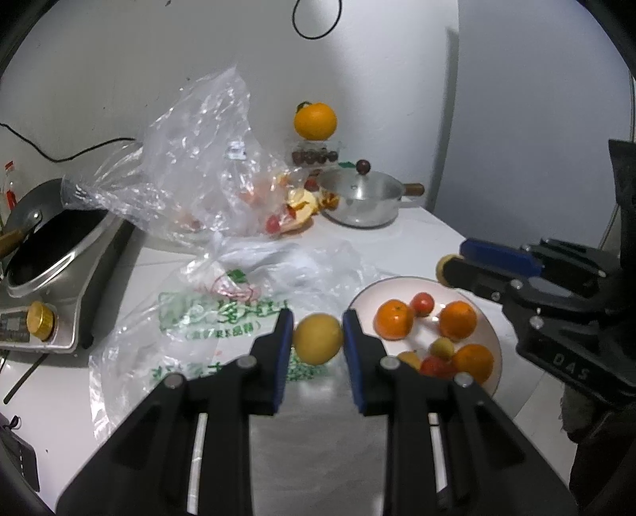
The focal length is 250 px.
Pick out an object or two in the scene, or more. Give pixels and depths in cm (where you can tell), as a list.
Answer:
- yellow round fruit (318, 338): 10.7 cm
- printed plastic bag (223, 314): 26.3 cm
- lidded steel pot (364, 199)
- crumpled clear bag (191, 159)
- orange (315, 120): 46.3 cm
- white plate (485, 332): 21.7 cm

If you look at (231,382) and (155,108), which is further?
(155,108)

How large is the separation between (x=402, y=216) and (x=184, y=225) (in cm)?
40.7

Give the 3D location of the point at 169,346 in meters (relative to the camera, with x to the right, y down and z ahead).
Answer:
(-0.158, 0.097, 0.215)

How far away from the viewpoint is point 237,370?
0.235 ft

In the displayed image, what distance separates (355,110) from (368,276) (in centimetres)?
54.5

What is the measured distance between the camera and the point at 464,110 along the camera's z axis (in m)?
0.45

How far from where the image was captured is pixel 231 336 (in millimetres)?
241

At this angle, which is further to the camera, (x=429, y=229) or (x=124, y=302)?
(x=429, y=229)

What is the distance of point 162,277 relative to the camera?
0.31 meters

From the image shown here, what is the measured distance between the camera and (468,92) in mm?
414

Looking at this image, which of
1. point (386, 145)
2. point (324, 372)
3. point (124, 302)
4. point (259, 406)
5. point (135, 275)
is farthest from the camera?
point (386, 145)

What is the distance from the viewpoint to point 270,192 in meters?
0.36

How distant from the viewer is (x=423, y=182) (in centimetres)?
85.9

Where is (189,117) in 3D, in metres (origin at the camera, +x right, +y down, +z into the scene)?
(-0.159, -0.175, 0.239)

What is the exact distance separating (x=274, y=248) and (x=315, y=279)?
62 mm

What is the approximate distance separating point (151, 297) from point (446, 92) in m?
1.03

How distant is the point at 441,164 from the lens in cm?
83.7
